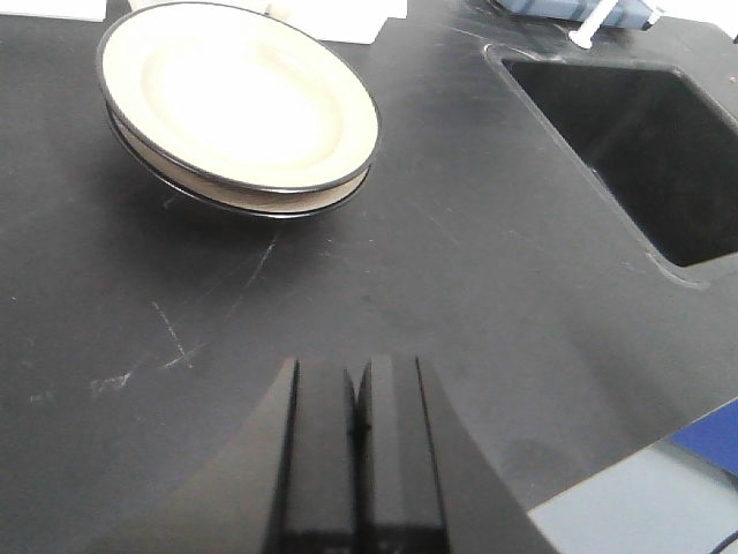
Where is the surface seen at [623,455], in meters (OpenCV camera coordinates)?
(0.210, 0.160, 0.452)

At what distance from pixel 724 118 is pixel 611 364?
71.5 cm

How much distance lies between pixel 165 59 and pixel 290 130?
11.6 cm

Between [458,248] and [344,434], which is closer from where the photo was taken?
[344,434]

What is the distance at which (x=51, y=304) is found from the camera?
1.197ft

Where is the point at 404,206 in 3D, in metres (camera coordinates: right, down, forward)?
(0.047, -0.045, 0.554)

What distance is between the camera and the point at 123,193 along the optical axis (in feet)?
1.456

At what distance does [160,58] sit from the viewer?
1.550 ft

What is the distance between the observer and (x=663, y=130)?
3.483ft

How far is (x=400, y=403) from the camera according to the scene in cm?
10.2

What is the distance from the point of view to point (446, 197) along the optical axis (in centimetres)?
58.3

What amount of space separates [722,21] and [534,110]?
0.999m

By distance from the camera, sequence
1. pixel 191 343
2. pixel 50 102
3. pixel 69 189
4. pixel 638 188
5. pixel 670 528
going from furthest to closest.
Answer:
pixel 670 528 → pixel 638 188 → pixel 50 102 → pixel 69 189 → pixel 191 343

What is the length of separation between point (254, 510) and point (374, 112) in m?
0.455

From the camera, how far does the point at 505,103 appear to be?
2.484 ft

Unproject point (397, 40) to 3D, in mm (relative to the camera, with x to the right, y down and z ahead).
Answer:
(56, -281, 763)

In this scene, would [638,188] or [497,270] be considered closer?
[497,270]

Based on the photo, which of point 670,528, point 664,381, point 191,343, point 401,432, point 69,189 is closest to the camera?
point 401,432

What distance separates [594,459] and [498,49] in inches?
24.39

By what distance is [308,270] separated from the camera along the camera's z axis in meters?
0.461

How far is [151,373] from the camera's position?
1.187 ft

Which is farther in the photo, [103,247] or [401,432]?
[103,247]

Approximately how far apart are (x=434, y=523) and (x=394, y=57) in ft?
2.356
